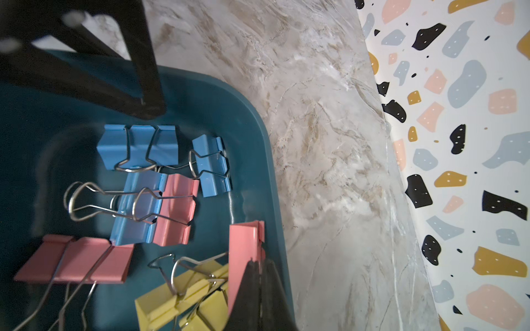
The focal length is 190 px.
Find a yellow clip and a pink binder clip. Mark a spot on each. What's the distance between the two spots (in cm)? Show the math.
Yellow clip: at (159, 306), depth ≈ 12.9 cm
Pink binder clip: at (81, 253), depth ≈ 12.3 cm
Difference in the image plane ≈ 6.1 cm
Depth difference = 12.9 - 12.3 = 0.6 cm
Total distance = sqrt(difference in the image plane^2 + depth difference^2) = sqrt(6.1^2 + 0.6^2) = 6.1 cm
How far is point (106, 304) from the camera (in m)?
0.131
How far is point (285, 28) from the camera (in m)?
0.273
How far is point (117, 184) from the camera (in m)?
0.146
